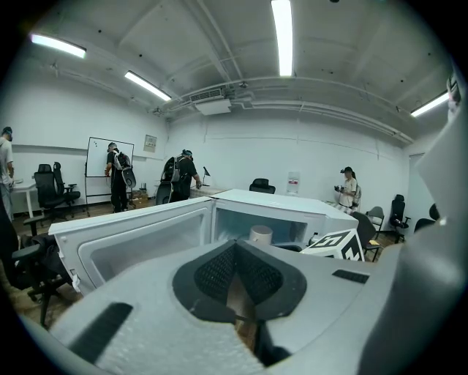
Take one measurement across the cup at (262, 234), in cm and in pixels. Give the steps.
Physical span ≈ 7.5 cm
Opposite edges: (250, 232), (271, 236)
Apparent span = √((271 - 250)² + (236 - 232)²) = 21 px
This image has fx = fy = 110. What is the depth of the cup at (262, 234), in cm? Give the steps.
Depth = focal length × physical span / apparent span = 110 × 7.5 / 21 = 39.3 cm
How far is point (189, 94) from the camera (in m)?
2.08
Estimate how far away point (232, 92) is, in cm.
223.3
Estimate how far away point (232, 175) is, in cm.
294.9
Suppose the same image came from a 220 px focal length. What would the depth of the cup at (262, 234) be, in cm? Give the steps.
Depth = focal length × physical span / apparent span = 220 × 7.5 / 21 = 78.6 cm
